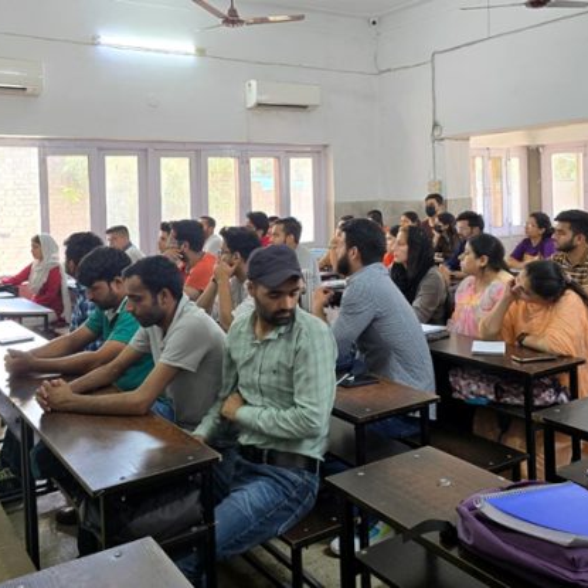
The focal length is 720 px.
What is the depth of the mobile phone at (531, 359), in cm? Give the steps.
Edges: (511, 359), (556, 359)
Real span across the line of sight ~ 18.7 cm
Apparent span = 556 - 511 = 45 px
Depth = focal length * real span / apparent span = 720 * 18.7 / 45 = 299.2 cm
